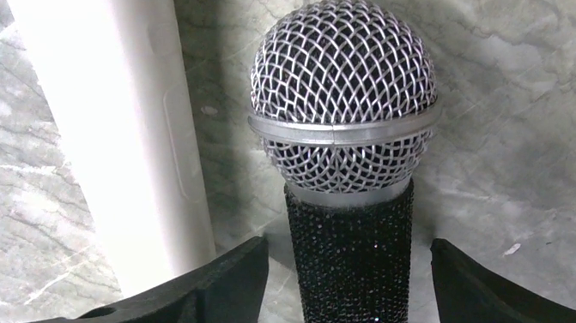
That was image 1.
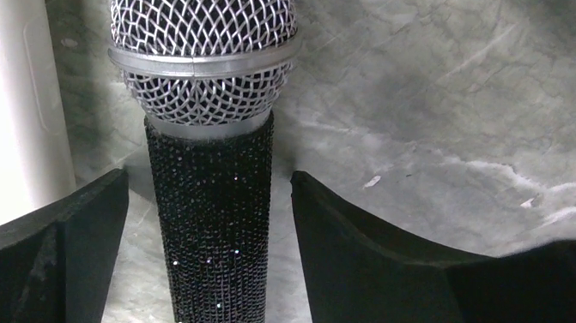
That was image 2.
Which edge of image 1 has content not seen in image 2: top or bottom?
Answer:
top
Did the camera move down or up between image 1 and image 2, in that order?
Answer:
down
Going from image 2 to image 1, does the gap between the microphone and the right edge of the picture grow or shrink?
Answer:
shrink
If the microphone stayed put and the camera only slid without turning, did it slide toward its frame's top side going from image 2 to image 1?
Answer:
yes
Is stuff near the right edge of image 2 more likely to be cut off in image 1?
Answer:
yes
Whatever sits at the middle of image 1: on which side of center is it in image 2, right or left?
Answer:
left
